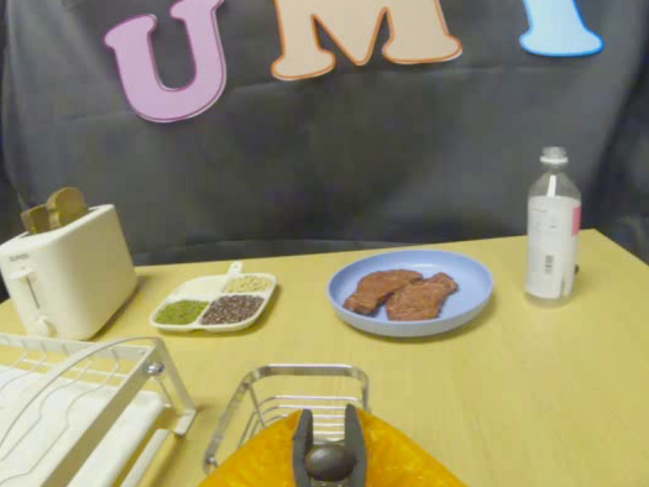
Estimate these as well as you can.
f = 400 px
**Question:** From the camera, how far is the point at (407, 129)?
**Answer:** about 27.7 inches

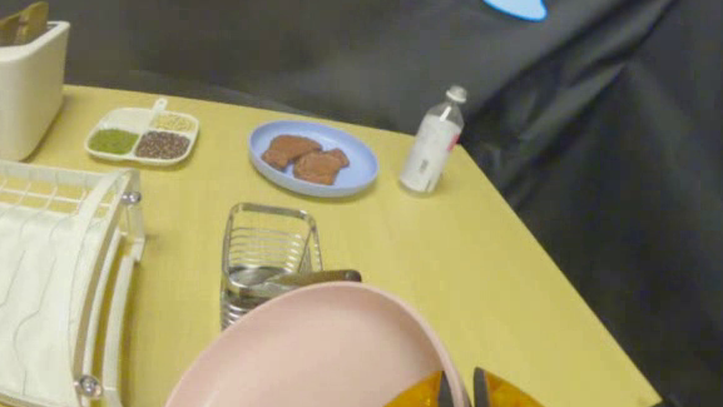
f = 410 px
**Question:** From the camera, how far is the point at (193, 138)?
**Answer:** about 23.7 inches

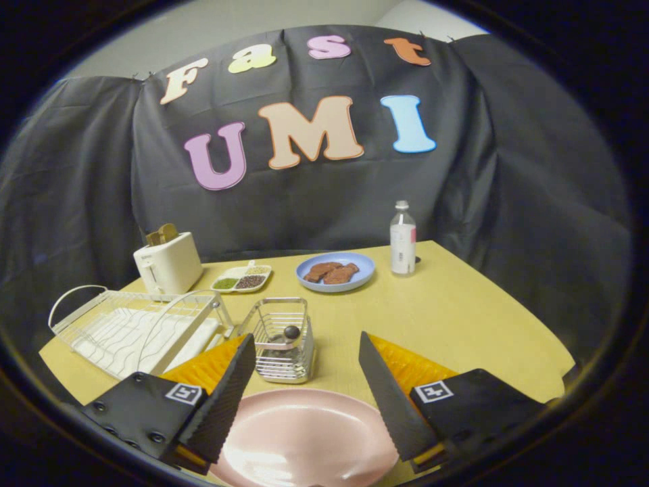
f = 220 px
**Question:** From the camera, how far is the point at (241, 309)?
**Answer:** about 17.5 inches

